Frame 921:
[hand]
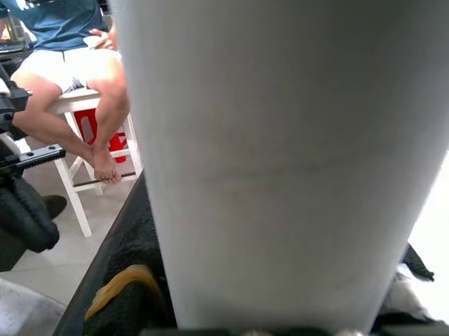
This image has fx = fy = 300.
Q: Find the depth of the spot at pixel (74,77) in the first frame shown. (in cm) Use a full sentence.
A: The distance from the camera to the spot at pixel (74,77) in the first frame shown comes out to 106.9 cm.
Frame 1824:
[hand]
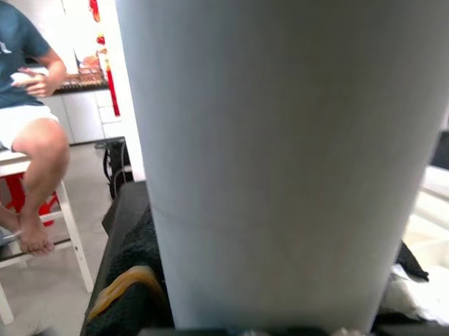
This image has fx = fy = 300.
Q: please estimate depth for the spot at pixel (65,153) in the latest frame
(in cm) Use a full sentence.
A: Looking through the camera, the spot at pixel (65,153) in the latest frame is about 99.1 cm away.
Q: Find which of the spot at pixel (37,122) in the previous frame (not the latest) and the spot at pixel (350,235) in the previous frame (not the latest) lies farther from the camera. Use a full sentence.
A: Checking the spot at pixel (37,122) in the previous frame (not the latest) against the spot at pixel (350,235) in the previous frame (not the latest), the farther from the camera turns out to be the spot at pixel (37,122) in the previous frame (not the latest).
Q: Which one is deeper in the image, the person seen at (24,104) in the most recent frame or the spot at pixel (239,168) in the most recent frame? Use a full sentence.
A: Comparing the spot at pixel (239,168) in the most recent frame with the person seen at (24,104) in the most recent frame, the object at greater depth is the person seen at (24,104) in the most recent frame.
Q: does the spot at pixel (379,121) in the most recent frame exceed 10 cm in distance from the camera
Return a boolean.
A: False
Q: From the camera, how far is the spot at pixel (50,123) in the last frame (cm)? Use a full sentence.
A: The distance from the camera to the spot at pixel (50,123) in the last frame is 97.1 cm.
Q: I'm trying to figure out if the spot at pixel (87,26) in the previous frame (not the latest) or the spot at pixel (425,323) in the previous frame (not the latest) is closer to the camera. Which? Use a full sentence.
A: Checking the spot at pixel (87,26) in the previous frame (not the latest) against the spot at pixel (425,323) in the previous frame (not the latest), the one with less depth is the spot at pixel (425,323) in the previous frame (not the latest).
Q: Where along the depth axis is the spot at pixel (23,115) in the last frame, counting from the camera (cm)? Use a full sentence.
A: The spot at pixel (23,115) in the last frame sits 97.3 cm from the camera.
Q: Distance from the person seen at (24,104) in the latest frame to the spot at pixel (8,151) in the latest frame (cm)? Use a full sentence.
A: In the real scene, the spot at pixel (8,151) in the latest frame and the person seen at (24,104) in the latest frame are separated by 18.1 cm, point to point.
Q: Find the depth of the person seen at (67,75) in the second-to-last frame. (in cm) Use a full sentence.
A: The person seen at (67,75) in the second-to-last frame appears at a camera distance of 105.1 cm.
